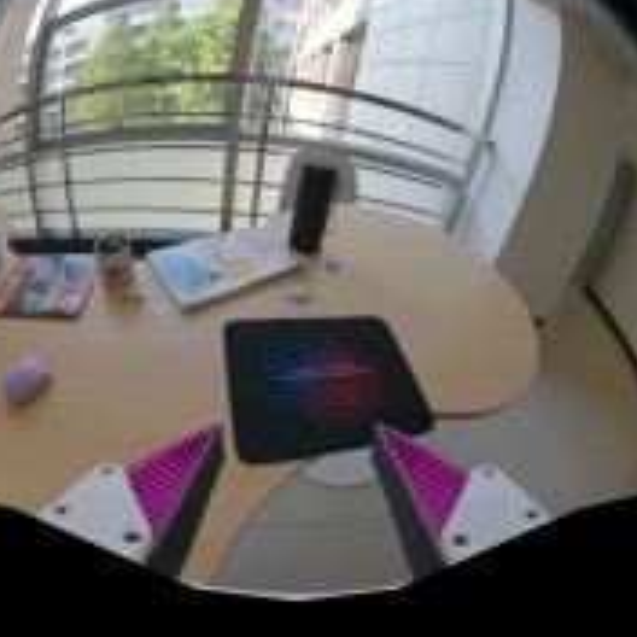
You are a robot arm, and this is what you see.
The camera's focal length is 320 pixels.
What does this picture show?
A two-fingered gripper faces a light wooden table holding a black mat, a tall black cylinder, magazines, a small can-like container and a pinkish mouse, beside a large window with a railing.
What's the distance to the wooden table located at (146, 363) from the camera position (centimetres)?
~41.7 centimeters
Point (512, 200) is how far from the camera (centimetres)?
~147.2 centimeters
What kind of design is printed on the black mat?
A blue and red swirl of fine lines with pale text
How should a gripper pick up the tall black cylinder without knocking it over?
Grip it gently around the middle of its sides and lift it straight up.
Please report the distance between the lens and the small can located at (117, 269). I need it in centimetres.
~48.2 centimeters
